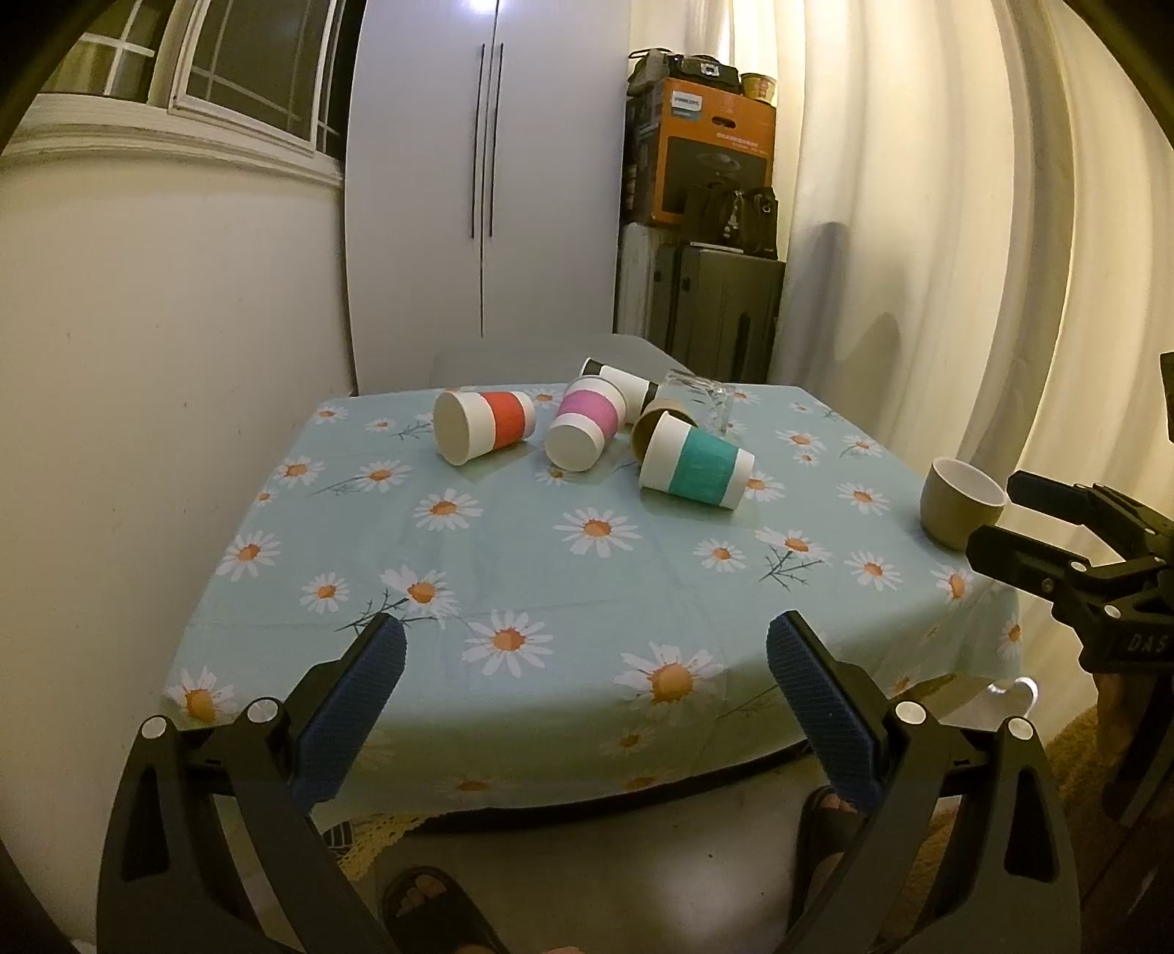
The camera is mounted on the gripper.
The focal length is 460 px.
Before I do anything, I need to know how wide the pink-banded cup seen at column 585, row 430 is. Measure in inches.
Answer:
2.3in.
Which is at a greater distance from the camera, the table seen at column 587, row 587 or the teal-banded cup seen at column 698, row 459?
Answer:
The teal-banded cup.
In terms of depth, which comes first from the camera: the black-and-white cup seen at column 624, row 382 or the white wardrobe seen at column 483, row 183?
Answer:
The black-and-white cup.
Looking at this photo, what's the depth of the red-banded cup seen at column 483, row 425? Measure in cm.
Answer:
42.4cm.
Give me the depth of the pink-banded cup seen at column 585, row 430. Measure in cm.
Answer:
41.8cm.
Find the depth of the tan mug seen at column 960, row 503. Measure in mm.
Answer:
331mm.
